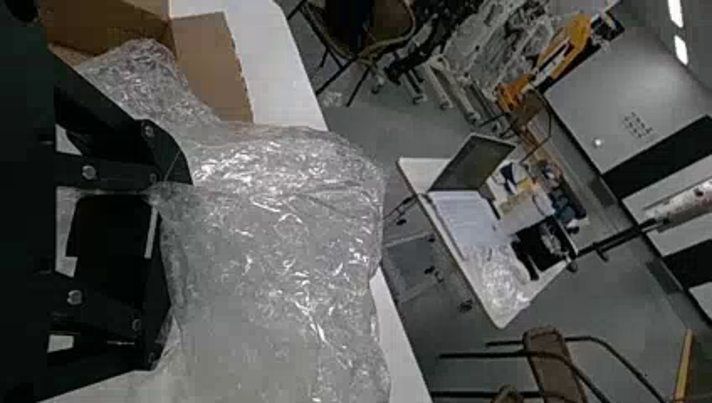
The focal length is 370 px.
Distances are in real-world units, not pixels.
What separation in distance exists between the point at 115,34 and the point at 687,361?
7.043 meters

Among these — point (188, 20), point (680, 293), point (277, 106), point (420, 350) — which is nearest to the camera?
point (188, 20)

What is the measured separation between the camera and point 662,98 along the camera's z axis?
25.723 ft

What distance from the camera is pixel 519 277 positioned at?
1236 mm

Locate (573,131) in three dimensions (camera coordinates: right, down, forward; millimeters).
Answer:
(5234, -1684, 8961)

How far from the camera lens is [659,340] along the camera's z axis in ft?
15.870

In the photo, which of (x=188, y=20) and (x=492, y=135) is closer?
(x=188, y=20)

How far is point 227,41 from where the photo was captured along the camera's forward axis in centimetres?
49.3

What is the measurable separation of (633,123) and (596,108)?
84.0 cm

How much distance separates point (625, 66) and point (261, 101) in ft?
33.377

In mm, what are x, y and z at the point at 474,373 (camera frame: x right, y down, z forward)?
(633, 978, 2039)

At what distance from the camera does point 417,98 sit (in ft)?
11.463

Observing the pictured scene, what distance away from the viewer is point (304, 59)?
266.5 centimetres

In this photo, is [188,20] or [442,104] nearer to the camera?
[188,20]

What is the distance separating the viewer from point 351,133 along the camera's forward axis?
260.9 centimetres

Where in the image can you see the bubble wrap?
[269, 252]

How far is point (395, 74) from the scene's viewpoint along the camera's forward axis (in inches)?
135.50

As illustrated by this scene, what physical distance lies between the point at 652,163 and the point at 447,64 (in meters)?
6.248
